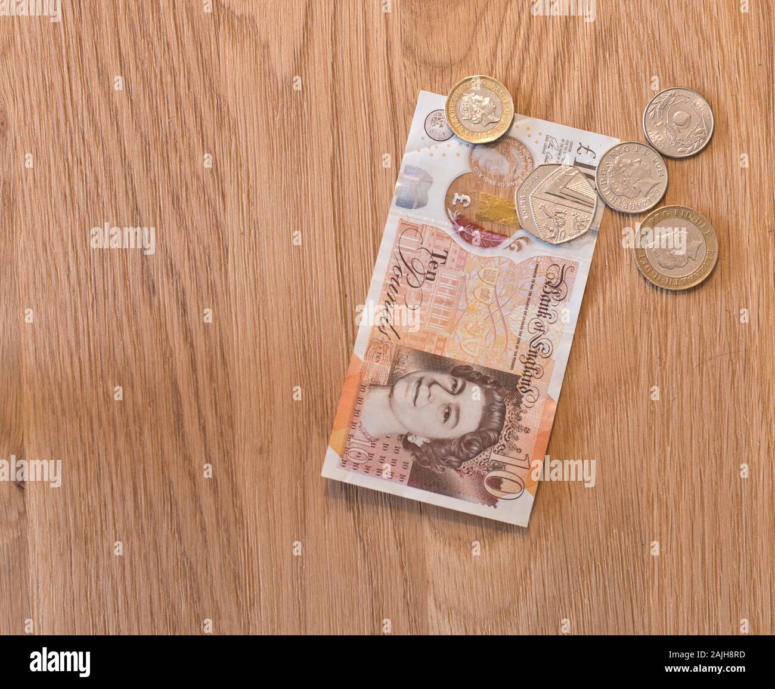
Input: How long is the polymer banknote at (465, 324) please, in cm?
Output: 13.2 centimetres end to end.
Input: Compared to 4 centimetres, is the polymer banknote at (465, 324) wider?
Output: yep
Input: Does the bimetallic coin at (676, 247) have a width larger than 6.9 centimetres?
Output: nope
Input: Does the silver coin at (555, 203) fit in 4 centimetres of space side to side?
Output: yep
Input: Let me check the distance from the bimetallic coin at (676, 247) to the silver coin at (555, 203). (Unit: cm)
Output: Approximately 4.2 centimetres.
